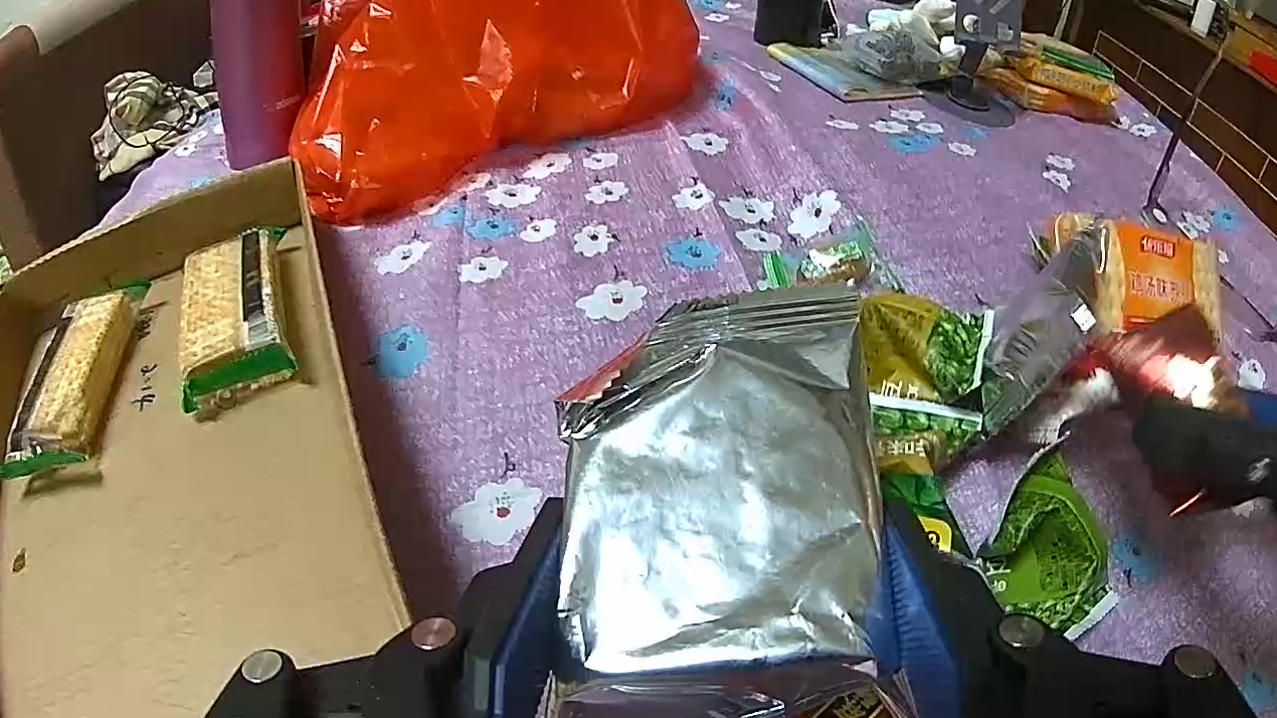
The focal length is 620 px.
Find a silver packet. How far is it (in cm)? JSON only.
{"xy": [721, 516], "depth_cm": 10.2}
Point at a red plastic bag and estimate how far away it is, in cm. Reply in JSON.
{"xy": [492, 3], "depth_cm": 25.5}
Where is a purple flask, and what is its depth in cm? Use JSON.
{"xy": [246, 66], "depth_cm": 26.2}
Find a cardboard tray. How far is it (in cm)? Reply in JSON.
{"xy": [252, 557], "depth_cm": 14.0}
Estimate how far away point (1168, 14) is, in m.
0.884
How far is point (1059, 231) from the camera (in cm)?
24.0
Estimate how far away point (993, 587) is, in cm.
15.2
